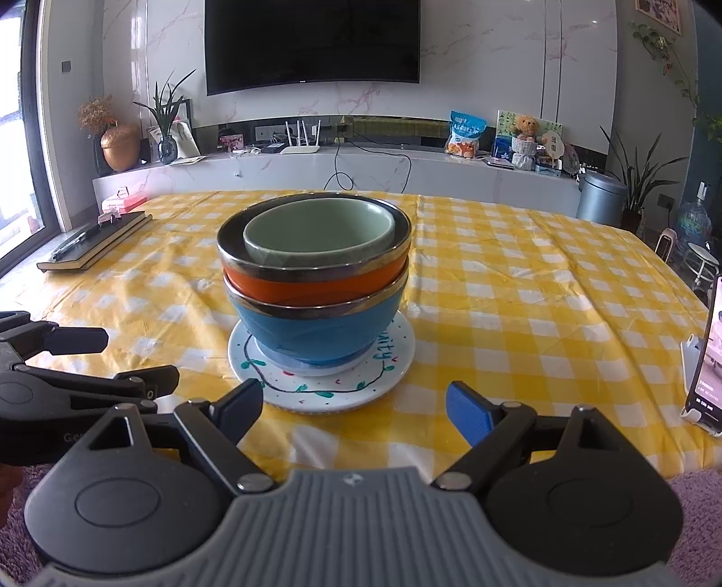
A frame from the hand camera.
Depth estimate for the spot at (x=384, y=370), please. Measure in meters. About 0.228 m.
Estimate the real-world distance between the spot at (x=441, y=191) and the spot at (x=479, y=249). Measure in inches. Somewhere around 46.9 in.
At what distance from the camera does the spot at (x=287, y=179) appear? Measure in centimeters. The depth is 158.1 cm.
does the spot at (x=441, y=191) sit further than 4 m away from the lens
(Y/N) N
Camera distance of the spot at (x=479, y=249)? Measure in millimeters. Estimated at 427 mm.
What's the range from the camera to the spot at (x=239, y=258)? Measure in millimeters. The spot at (x=239, y=258) sits about 175 mm away.
